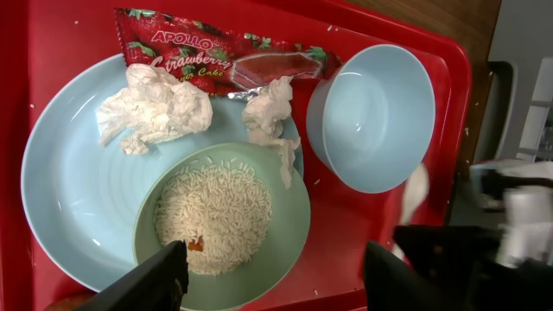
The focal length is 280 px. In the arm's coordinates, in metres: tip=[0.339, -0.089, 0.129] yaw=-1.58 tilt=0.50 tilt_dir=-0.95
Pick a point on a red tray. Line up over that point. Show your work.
Red tray: pixel (67, 30)
Spot straight below the gripper: (207, 173)
Gap right in the picture: about -0.081 m
Gap up in the picture: about 0.095 m
Picture right, in the arm's axes = (cos(yaw), sin(yaw)) = (cos(-1.58), sin(-1.58)) = (-0.009, -1.000)
Picture up, in the arm's axes = (-sin(yaw), cos(yaw)) = (1.000, -0.009)
Move = gap right * picture right + gap up * picture up = -0.081 * (-0.009, -1.000) + 0.095 * (1.000, -0.009) = (0.096, 0.080) m
Goal = tip + move = (0.339, -0.089) + (0.096, 0.080) = (0.435, -0.009) m
Length of the move = sqrt(0.096^2 + 0.080^2) = 0.125 m
Lined up already (within 0.02 m)? 0.125 >= 0.02, so no
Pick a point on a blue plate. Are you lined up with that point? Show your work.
Blue plate: pixel (87, 182)
Spot straight below the gripper: (207, 173)
Gap right in the picture: about -0.079 m
Gap up in the picture: about -0.002 m
Picture right, in the arm's axes = (cos(yaw), sin(yaw)) = (cos(-1.58), sin(-1.58)) = (-0.009, -1.000)
Picture up, in the arm's axes = (-sin(yaw), cos(yaw)) = (1.000, -0.009)
Move = gap right * picture right + gap up * picture up = -0.079 * (-0.009, -1.000) + (-0.002) * (1.000, -0.009) = (-0.001, 0.079) m
Goal = tip + move = (0.339, -0.089) + (-0.001, 0.079) = (0.338, -0.010) m
Length of the move = sqrt((-0.001)^2 + 0.079^2) = 0.079 m
Lined up (within 0.02 m)? 0.079 >= 0.02, so no
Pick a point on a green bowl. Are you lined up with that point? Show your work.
Green bowl: pixel (223, 292)
Spot straight below the gripper: (207, 173)
Gap right in the picture: about 0.004 m
Gap up in the picture: about -0.084 m
Picture right, in the arm's axes = (cos(yaw), sin(yaw)) = (cos(-1.58), sin(-1.58)) = (-0.009, -1.000)
Picture up, in the arm's axes = (-sin(yaw), cos(yaw)) = (1.000, -0.009)
Move = gap right * picture right + gap up * picture up = 0.004 * (-0.009, -1.000) + (-0.084) * (1.000, -0.009) = (-0.084, -0.003) m
Goal = tip + move = (0.339, -0.089) + (-0.084, -0.003) = (0.255, -0.092) m
Length of the move = sqrt((-0.084)^2 + (-0.003)^2) = 0.084 m
Lined up (within 0.02 m)? 0.084 >= 0.02, so no
